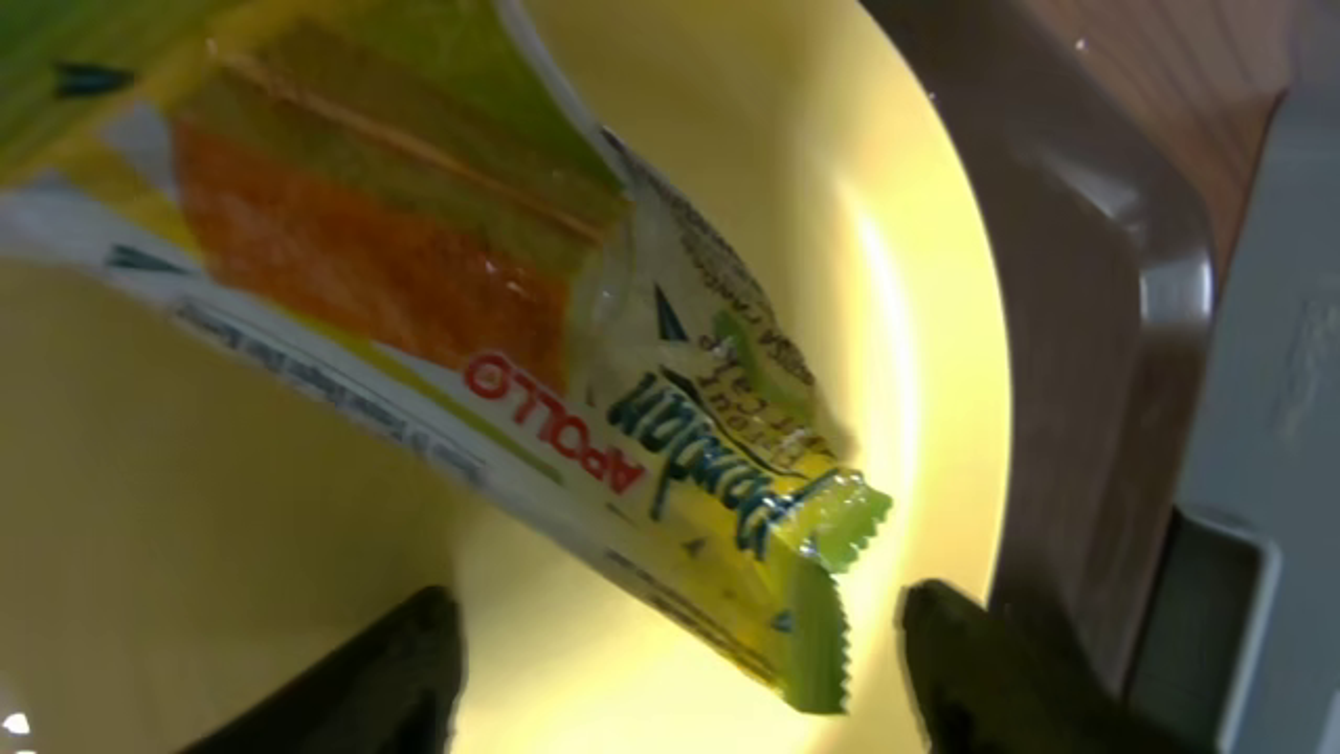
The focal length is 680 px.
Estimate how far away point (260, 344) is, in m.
0.07
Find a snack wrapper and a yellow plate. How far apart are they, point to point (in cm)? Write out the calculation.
Snack wrapper: pixel (327, 170), depth ≈ 6.9 cm
Yellow plate: pixel (220, 526), depth ≈ 8.2 cm
Offset in the image plane ≈ 4.4 cm
Depth offset = 8.2 − 6.9 = 1.3 cm
Distance = √(offset in the image plane² + depth offset²) = √(4.4² + 1.3²) = 4.6 cm
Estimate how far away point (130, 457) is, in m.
0.08
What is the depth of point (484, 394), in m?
0.08
